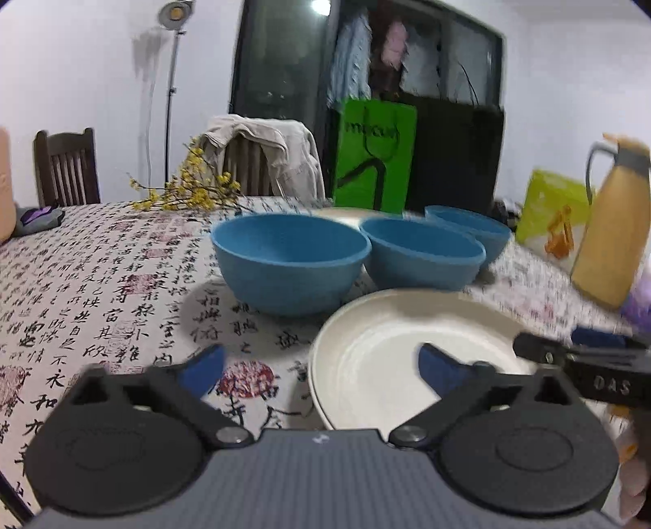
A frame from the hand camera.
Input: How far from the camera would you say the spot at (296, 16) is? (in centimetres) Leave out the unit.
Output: 170.4
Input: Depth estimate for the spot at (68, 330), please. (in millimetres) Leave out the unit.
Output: 208
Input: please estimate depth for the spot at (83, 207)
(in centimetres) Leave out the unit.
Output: 60.3
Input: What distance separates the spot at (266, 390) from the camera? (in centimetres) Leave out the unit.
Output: 20.1
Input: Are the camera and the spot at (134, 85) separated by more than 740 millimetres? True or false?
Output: True.
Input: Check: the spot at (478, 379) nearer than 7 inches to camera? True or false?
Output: True.
